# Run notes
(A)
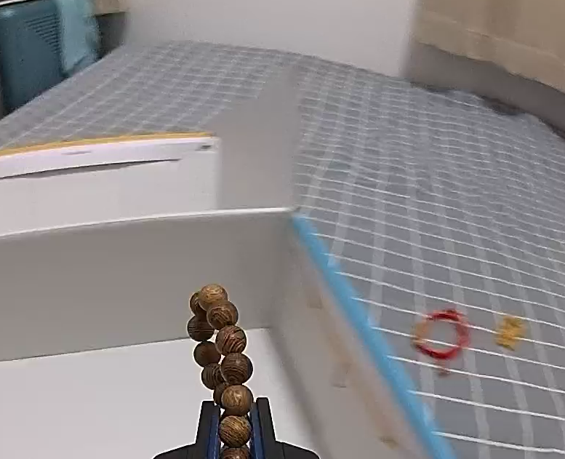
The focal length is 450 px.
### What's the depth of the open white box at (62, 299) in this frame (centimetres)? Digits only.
29.6

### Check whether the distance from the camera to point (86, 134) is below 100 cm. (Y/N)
Y.

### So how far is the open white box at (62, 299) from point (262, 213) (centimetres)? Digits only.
16.0

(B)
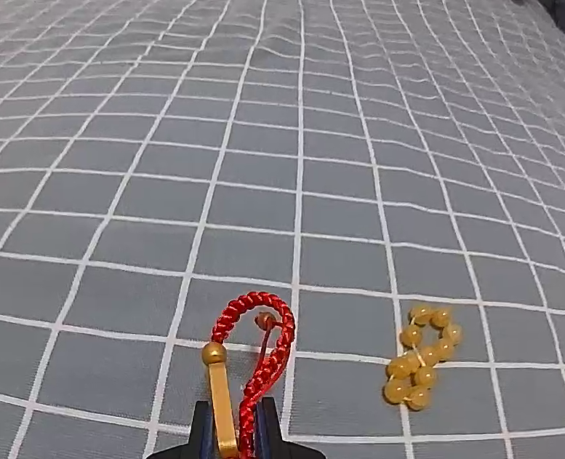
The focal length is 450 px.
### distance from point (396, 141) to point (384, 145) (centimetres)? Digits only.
1.5

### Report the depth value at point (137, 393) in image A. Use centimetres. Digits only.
30.7

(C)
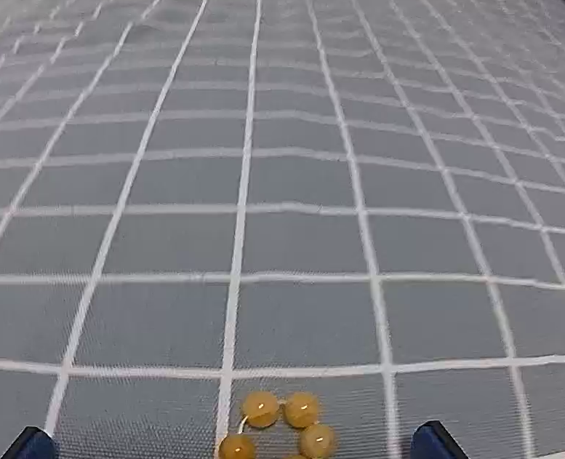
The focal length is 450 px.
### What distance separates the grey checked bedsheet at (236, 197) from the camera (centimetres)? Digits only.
18.5

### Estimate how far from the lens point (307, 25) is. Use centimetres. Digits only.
35.6

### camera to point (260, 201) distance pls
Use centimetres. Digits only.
18.4

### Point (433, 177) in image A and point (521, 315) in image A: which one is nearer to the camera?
point (521, 315) in image A

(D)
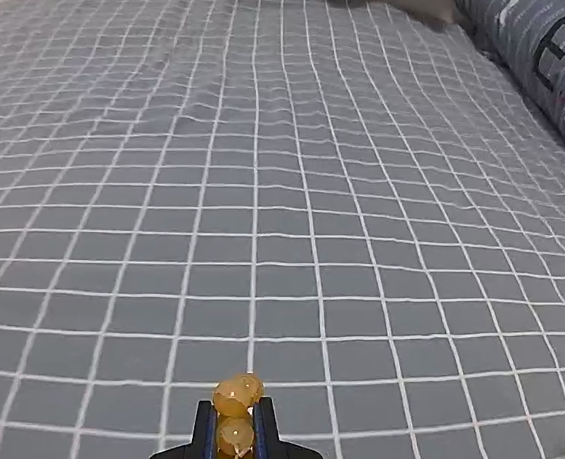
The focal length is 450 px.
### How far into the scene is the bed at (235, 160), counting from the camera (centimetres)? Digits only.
47.8

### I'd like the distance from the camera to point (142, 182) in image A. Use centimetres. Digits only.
51.1

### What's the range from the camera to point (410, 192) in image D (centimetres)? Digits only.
47.9

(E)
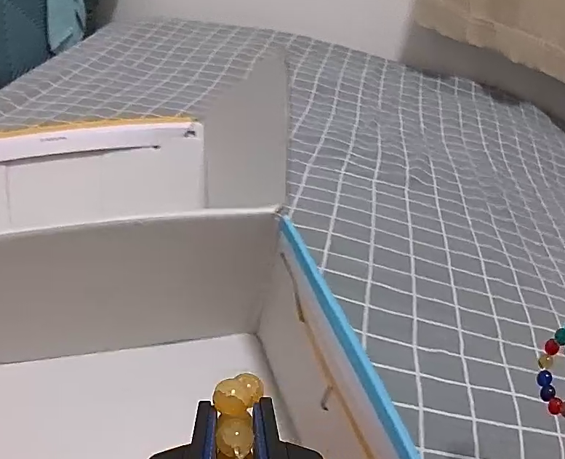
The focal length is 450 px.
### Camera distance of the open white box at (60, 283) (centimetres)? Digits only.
26.4

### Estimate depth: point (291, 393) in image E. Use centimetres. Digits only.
29.6

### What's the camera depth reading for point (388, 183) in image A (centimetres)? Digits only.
73.3

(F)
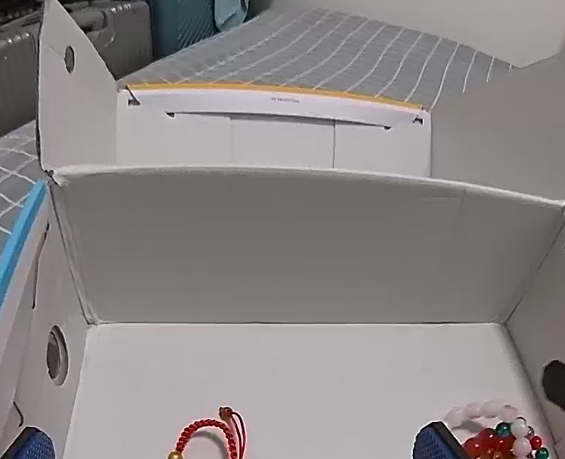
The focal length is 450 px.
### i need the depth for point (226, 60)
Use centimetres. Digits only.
86.1

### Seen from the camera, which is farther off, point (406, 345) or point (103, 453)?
point (406, 345)

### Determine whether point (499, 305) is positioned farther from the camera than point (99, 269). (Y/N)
Y.

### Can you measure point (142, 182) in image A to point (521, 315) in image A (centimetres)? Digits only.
47.7

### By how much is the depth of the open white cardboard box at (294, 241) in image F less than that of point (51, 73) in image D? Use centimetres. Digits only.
38.6

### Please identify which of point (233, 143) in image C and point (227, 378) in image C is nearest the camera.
point (227, 378) in image C

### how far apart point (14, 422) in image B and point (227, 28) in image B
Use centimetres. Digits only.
45.3

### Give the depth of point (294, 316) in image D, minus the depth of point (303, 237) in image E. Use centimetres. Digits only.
-18.8

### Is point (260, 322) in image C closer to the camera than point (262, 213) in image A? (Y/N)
Y.

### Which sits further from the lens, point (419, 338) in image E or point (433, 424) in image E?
point (419, 338) in image E

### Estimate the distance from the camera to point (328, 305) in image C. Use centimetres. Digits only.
14.9

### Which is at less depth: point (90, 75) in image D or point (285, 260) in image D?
point (285, 260) in image D

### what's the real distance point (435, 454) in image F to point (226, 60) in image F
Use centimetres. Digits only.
87.5

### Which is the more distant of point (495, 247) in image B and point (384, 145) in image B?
point (384, 145) in image B

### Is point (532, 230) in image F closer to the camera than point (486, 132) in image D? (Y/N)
Y.

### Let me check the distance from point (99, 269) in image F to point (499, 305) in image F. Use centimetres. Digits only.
29.4

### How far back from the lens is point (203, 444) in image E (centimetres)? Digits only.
9.0

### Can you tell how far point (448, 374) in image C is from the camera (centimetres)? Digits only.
13.4

